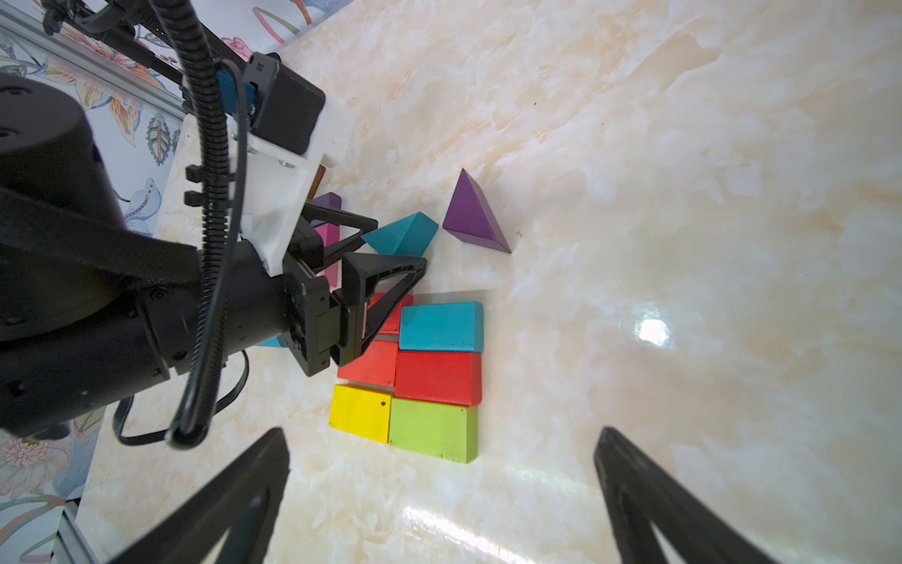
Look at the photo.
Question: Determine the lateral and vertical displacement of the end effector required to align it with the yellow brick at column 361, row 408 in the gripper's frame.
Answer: 2.4 inches to the left / 4.1 inches down

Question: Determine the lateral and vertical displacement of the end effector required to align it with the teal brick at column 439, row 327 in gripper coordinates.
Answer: 0.1 inches to the left / 1.6 inches down

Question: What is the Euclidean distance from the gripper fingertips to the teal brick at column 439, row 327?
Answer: 4.8 inches

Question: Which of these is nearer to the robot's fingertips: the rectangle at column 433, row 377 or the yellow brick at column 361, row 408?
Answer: The rectangle

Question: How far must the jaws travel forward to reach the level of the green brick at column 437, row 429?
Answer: 3.0 inches

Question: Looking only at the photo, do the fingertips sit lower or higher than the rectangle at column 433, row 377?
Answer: Lower

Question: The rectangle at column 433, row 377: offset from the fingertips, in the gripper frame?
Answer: 0.2 inches to the left / 2.6 inches down / 3.8 inches forward

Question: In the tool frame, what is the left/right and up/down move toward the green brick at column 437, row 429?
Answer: 0.1 inches to the left / 3.4 inches down

